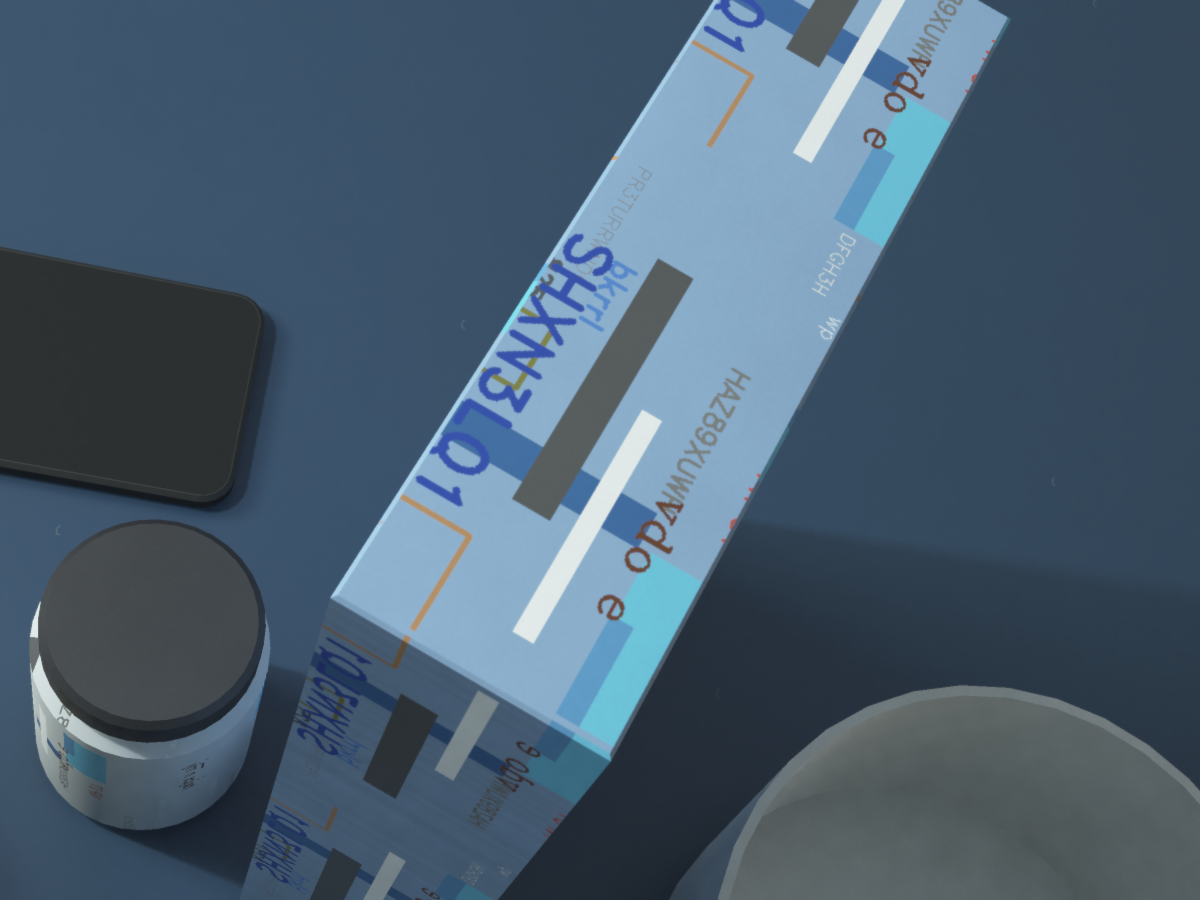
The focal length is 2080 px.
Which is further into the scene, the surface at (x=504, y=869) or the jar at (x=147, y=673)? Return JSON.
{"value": "jar at (x=147, y=673)"}
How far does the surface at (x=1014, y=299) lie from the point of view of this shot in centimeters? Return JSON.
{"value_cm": 77.0}
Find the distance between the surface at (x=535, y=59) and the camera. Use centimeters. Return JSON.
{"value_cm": 76.7}
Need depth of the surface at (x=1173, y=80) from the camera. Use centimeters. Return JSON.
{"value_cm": 83.1}
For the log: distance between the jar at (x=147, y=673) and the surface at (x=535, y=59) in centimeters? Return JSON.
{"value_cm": 32.0}
